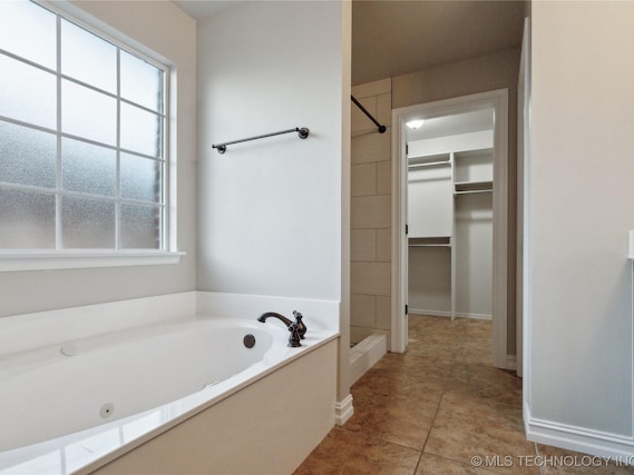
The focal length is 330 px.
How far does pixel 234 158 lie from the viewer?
2.02 m

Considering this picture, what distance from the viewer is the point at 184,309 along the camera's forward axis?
207 centimetres

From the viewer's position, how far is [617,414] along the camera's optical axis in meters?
1.38

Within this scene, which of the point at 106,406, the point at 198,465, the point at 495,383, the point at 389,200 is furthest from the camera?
the point at 389,200

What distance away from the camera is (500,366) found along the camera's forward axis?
2.43m

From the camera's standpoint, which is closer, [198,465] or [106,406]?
[198,465]

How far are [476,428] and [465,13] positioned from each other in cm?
241

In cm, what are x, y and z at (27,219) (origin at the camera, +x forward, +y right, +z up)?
(146, -128, 8)

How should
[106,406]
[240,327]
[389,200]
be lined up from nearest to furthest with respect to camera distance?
1. [106,406]
2. [240,327]
3. [389,200]

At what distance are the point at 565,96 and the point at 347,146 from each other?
3.29 ft

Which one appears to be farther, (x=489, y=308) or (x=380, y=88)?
(x=489, y=308)

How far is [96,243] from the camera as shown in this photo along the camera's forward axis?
1710 millimetres

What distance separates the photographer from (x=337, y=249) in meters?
1.67

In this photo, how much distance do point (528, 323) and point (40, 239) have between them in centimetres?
231

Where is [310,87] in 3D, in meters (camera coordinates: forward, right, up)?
(1.76, -0.04, 0.81)

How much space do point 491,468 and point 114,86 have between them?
2.59 m

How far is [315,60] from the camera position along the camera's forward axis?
5.74 ft

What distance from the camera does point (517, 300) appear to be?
2302 mm

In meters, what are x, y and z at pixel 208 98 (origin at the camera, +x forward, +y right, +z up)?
(2.13, -0.70, 0.90)

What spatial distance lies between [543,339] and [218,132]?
210 cm

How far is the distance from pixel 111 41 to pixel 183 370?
1.79 metres

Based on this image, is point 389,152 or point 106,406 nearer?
point 106,406

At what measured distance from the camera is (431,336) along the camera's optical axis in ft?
10.9
